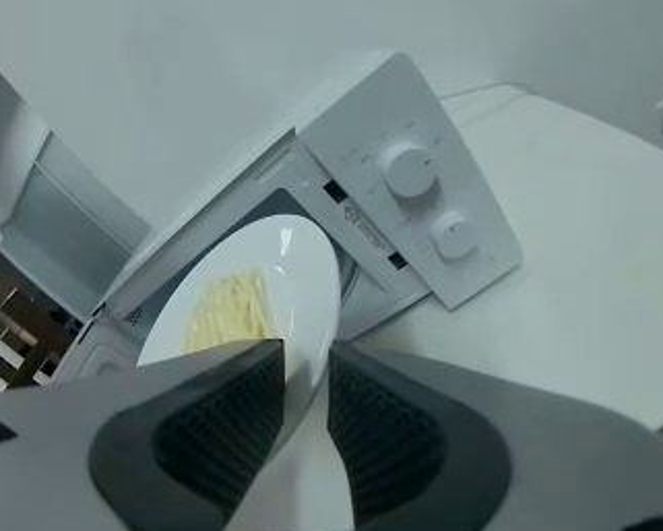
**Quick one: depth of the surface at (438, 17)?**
46.5 cm

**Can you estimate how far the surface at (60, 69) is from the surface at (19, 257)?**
431.2 cm

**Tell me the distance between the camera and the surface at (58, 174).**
268.6 cm

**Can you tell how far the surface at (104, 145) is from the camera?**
60.9 cm

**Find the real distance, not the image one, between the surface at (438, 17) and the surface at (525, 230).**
44.5 cm

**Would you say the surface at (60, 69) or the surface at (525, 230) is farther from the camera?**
the surface at (60, 69)

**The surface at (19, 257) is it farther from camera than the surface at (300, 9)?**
yes

